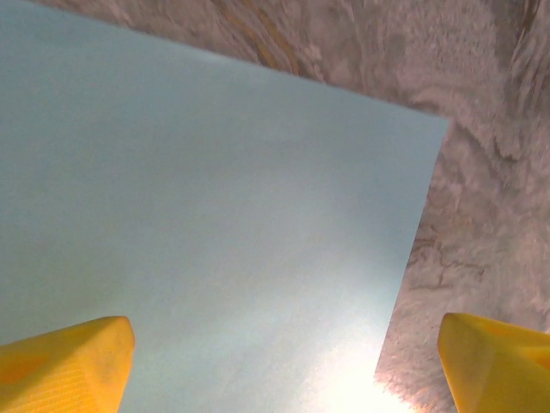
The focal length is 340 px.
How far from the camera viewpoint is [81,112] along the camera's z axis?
8.6 centimetres

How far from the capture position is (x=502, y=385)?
0.223 feet

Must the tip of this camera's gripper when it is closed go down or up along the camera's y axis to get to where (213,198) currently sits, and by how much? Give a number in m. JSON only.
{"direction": "up", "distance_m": 0.038}

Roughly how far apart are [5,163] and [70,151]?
0.046 feet

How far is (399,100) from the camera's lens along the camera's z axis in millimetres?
144

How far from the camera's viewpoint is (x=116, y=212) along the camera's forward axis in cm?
9.7

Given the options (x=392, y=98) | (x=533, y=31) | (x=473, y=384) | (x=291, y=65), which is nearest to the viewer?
(x=473, y=384)

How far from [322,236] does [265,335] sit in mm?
49

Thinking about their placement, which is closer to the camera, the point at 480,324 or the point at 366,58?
the point at 480,324

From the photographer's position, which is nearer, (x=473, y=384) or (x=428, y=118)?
(x=473, y=384)

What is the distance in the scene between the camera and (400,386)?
223mm

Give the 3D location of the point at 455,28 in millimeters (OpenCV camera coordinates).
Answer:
(79, -80, 150)

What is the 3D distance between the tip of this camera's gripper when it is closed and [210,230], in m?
0.043

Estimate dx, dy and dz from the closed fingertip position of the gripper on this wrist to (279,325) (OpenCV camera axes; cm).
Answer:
(-0.1, 1.6, 5.3)

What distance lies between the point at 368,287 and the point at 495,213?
0.381ft

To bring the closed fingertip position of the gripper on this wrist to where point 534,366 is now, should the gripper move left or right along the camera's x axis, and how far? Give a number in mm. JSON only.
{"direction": "right", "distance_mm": 46}

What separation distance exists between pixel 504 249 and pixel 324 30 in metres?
0.221

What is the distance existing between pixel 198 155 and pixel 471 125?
0.149m

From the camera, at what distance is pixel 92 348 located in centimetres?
7.5

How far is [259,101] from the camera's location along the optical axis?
0.111 metres

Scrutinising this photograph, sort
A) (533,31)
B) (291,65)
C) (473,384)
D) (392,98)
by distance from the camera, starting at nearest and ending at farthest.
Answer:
(473,384), (291,65), (392,98), (533,31)

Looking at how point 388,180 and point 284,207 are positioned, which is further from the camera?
point 388,180

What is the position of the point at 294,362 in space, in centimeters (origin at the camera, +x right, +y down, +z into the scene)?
(0.7, 7.4, 15.9)

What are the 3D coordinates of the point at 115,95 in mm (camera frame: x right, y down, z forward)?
(-43, -30, 88)

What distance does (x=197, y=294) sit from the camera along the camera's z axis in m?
0.120

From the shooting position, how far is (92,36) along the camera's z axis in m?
0.082

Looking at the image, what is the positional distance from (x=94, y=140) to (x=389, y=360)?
0.200m
